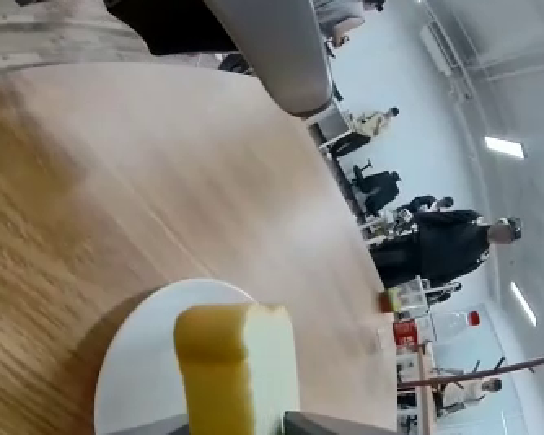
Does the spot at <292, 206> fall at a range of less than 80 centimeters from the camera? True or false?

true

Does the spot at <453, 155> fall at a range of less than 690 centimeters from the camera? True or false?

true

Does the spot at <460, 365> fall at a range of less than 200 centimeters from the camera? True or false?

false

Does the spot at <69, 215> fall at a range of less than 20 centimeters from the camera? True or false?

true

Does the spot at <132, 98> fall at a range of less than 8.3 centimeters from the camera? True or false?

false

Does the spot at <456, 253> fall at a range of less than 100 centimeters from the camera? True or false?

false

